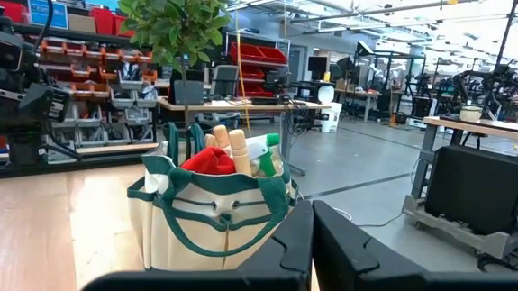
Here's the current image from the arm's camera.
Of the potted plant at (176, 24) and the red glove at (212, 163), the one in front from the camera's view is the red glove.
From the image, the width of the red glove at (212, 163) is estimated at 2.8 centimetres.
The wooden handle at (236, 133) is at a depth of 32.1 centimetres.
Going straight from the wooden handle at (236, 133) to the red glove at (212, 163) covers 4.4 centimetres.
